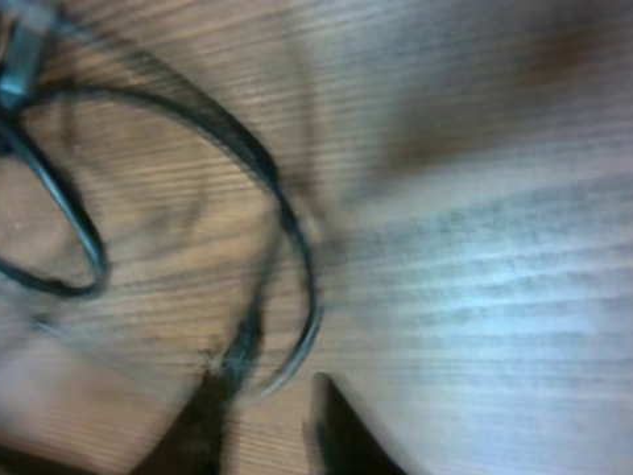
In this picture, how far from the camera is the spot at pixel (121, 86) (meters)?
0.135 m

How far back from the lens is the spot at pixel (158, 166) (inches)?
5.8 in

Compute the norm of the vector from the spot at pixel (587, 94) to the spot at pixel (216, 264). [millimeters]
123 mm

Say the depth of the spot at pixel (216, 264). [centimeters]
16.1 cm

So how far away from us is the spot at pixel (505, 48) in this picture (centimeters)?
9.9 cm

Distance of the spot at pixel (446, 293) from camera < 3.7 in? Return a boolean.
False

